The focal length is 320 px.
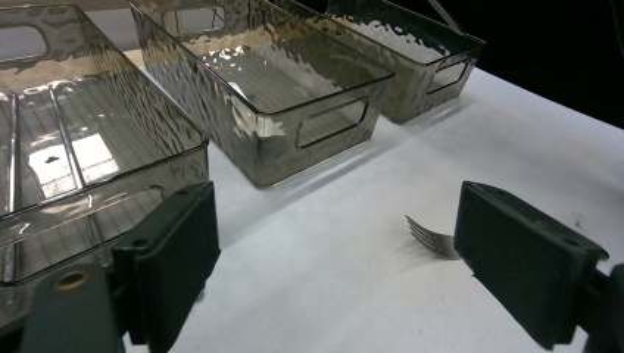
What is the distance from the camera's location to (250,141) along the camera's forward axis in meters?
0.246

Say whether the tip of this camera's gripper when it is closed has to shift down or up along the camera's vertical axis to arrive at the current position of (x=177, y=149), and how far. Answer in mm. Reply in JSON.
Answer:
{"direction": "up", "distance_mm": 28}

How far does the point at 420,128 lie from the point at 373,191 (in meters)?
0.135

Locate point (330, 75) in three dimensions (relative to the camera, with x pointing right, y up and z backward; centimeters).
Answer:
(2.1, 11.5, -36.4)

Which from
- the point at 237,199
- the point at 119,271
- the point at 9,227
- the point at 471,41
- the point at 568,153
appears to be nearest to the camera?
the point at 119,271

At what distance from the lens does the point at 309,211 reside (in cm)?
26.4

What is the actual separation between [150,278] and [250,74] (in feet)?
1.267

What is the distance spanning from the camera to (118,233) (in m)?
0.221

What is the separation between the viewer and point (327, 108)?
0.259 metres

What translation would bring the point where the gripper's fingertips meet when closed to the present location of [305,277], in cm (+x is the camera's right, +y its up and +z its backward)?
(-1.4, -6.2, -10.7)

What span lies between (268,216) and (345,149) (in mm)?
115

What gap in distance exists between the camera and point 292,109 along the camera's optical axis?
232 mm

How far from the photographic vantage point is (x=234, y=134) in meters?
0.265

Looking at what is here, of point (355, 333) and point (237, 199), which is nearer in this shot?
point (355, 333)

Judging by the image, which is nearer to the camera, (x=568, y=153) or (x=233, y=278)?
(x=233, y=278)

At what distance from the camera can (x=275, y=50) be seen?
426 mm

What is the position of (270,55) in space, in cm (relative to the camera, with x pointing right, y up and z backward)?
(-5.8, 16.7, -43.9)

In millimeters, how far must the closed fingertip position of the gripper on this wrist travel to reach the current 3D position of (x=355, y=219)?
156

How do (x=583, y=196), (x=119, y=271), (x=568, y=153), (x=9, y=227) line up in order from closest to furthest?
(x=119, y=271), (x=9, y=227), (x=583, y=196), (x=568, y=153)

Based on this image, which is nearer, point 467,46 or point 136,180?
point 136,180

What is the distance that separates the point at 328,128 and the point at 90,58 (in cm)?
27.0

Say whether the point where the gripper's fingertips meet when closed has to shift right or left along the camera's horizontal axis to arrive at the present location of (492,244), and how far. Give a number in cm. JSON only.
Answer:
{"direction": "right", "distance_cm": 3.7}

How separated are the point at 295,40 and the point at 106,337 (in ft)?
1.288

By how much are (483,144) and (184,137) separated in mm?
328

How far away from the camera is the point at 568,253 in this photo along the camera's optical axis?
62 millimetres

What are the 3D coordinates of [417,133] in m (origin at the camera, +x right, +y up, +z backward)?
(0.122, 0.051, -0.372)

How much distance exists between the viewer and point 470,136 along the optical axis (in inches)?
15.15
